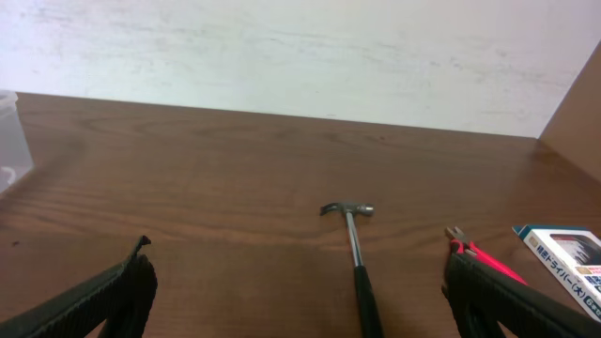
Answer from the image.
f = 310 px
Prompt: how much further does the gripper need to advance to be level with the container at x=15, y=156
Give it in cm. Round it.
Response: 25 cm

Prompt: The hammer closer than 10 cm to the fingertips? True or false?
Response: False

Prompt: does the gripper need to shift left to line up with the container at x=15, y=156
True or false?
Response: True

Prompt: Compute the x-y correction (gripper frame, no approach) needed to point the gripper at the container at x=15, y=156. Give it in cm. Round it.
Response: 33 cm to the left, 6 cm down

